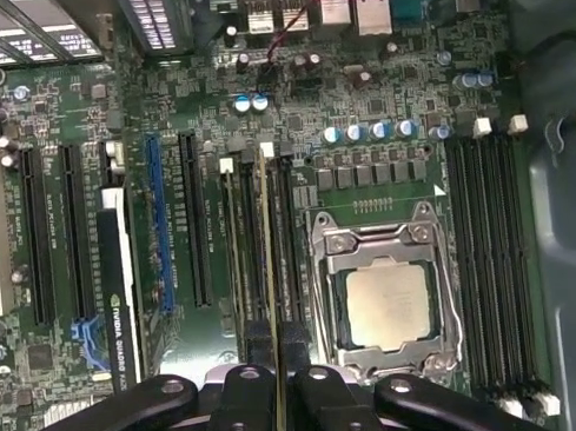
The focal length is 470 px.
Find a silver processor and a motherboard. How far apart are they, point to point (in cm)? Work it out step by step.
Silver processor: pixel (384, 305), depth ≈ 24.4 cm
Motherboard: pixel (83, 111), depth ≈ 24.4 cm
Gap across the image ≈ 18.8 cm
Depth gap = 24.4 − 24.4 = 0.0 cm
Distance = √(gap across the image² + depth gap²) = √(18.8² + 0.0²) = 18.8 cm
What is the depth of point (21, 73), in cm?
24.3
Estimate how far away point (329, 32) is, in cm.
24.0
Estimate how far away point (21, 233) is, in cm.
24.0
